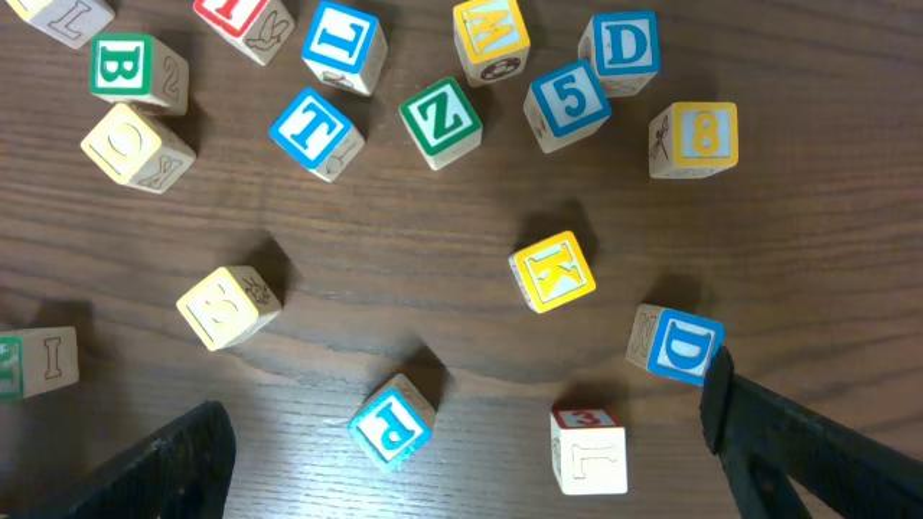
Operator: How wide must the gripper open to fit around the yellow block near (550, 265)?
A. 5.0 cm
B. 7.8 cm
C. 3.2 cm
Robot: C.
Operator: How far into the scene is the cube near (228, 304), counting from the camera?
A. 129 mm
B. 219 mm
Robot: B.
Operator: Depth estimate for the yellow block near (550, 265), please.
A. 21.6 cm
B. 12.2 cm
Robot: A.
